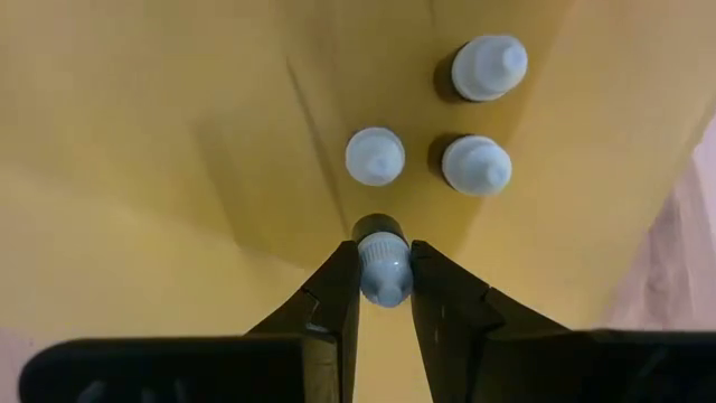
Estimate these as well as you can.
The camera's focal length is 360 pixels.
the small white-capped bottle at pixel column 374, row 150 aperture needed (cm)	1.7
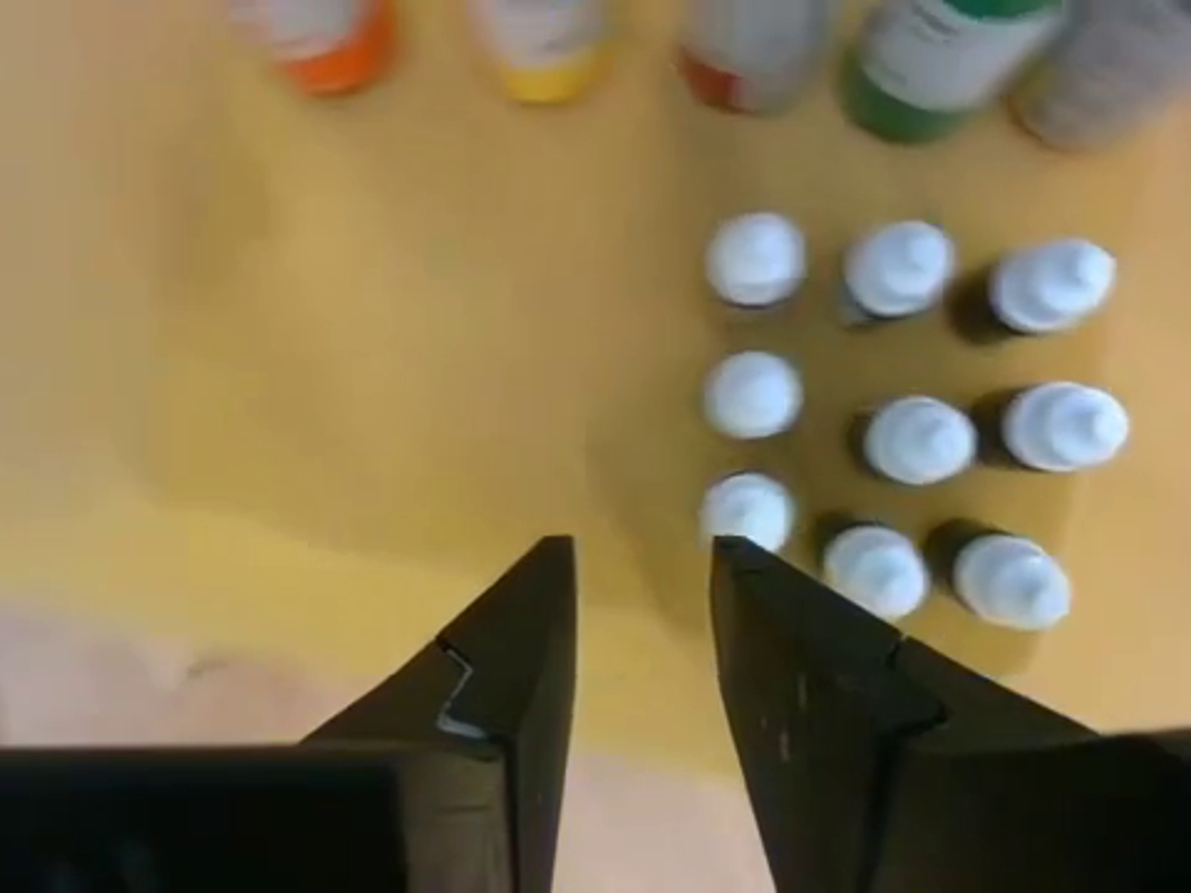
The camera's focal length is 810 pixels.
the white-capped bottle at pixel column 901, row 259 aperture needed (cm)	2.1
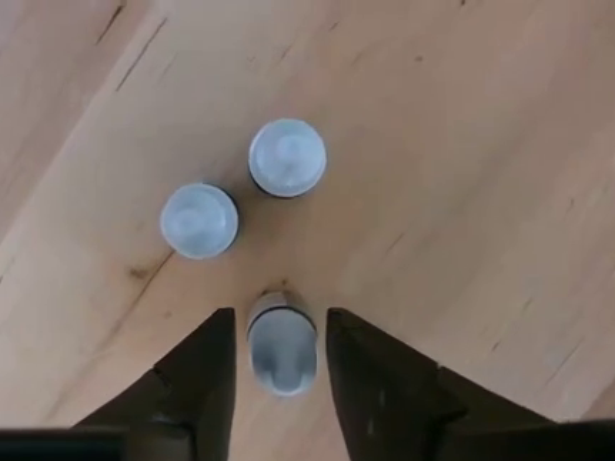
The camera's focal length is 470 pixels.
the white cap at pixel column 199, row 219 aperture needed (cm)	1.7
